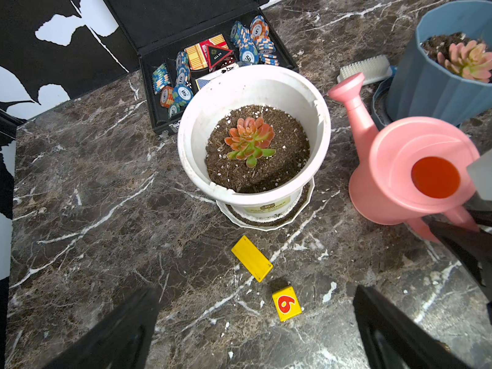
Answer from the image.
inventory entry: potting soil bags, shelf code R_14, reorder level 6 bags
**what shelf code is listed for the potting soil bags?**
the potting soil bags are listed under shelf code R_14.

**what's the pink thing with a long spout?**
a watering can

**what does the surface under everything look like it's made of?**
dark marble or a marble-look material

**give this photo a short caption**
potted plants and a watering can on a dark tabletop

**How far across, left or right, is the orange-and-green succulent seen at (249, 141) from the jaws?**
0.6 cm to the left

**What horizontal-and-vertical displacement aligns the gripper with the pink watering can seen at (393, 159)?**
14.3 cm to the right, then 0.9 cm up

